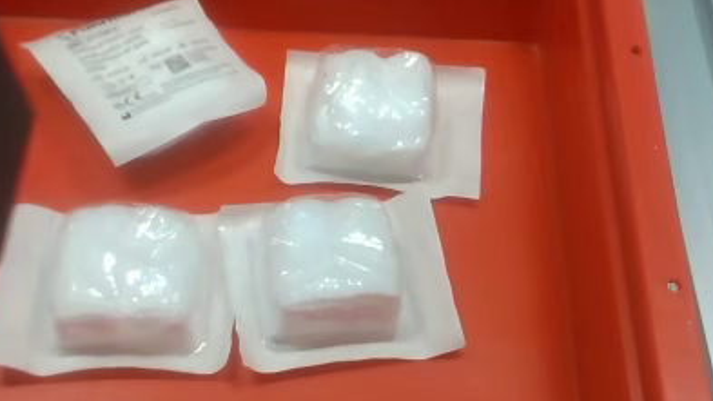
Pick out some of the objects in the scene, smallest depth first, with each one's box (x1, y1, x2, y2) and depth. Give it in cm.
- white gauze pack: [220, 194, 464, 372]; 39.4 cm
- white gauze pack: [276, 49, 484, 200]; 44.4 cm

